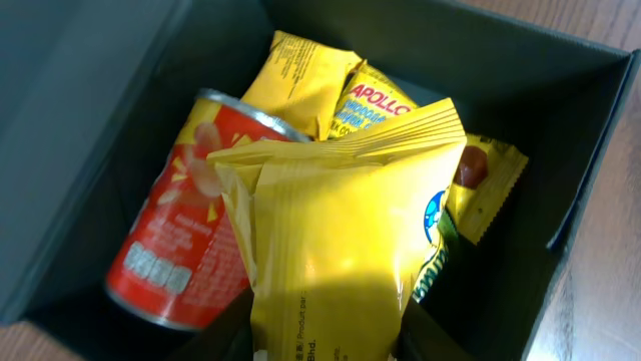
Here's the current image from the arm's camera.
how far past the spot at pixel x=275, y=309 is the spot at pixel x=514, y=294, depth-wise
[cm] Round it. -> about 6 centimetres
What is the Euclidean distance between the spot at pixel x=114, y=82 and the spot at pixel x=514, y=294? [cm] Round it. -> about 19 centimetres
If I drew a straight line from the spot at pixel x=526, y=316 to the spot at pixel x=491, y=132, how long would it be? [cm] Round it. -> about 12 centimetres
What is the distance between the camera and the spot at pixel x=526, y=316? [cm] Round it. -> about 11 centimetres
